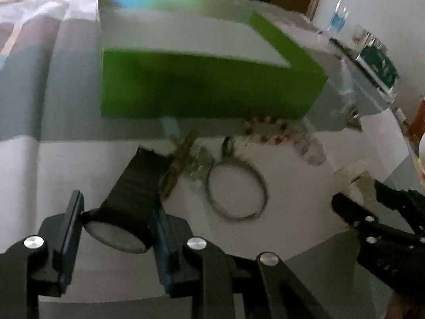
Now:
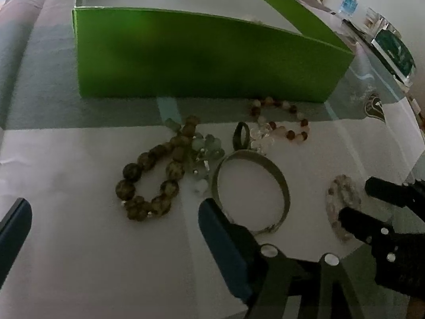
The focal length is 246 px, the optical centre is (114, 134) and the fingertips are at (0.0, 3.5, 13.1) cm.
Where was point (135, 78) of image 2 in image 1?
[145, 103]
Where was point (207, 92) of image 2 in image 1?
[202, 112]
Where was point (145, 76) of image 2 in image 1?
[153, 101]
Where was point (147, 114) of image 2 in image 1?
[154, 130]
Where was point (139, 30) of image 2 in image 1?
[148, 68]
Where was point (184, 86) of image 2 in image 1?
[185, 108]
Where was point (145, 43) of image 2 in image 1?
[153, 77]
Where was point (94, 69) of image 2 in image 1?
[113, 96]
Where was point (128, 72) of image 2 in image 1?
[140, 98]
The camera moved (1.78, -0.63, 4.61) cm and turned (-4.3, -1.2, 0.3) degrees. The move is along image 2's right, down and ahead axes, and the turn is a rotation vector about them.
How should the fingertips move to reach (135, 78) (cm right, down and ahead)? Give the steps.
In image 1: (145, 103)
Lens distortion: small
Without the rotation = (145, 103) rotated by (4.3, 1.2, -0.3) degrees = (150, 84)
Shift in x = 150 - 135 = 15 px
Pixels from centre = 150 - 114 = 36 px
Depth = (focal length × move right - pixels from centre × move ahead) / shift = (246 × 1.78 - 36 × 4.61) / 15 = (437.88 - 165.96) / 15 = 271.92 / 15 = 18.1 cm
Right of the camera = (x - centre x) × depth / focal length = (135 - 114) × 18.1 / 246 = 1.5 cm
Down from the camera = (y - centre y) × depth / focal length = (78 - 134) × 18.1 / 246 = -4.1 cm
Offset = (right, down, depth) - fingertips = (1.5, -4.1, 18.1) - (0.0, 3.5, 13.1) = (1.5, -7.6, 5.0) cm
Between the fingers? no
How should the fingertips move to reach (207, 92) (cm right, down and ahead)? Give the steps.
In image 1: (202, 112)
Lens distortion: small
Without the rotation = (202, 112) rotated by (4.3, 1.2, -0.3) degrees = (209, 92)
Shift in x = 209 - 207 = 2 px, too small to triangulate
Estimated depth ≈ 18.8 cm
Right of the camera ≈ 7.6 cm
Down from the camera ≈ -3.5 cm
Offset = (right, down, depth) - fingertips = (7.6, -3.5, 18.8) - (0.0, 3.5, 13.1) = (7.6, -7.0, 5.7) cm
Between the fingers? no
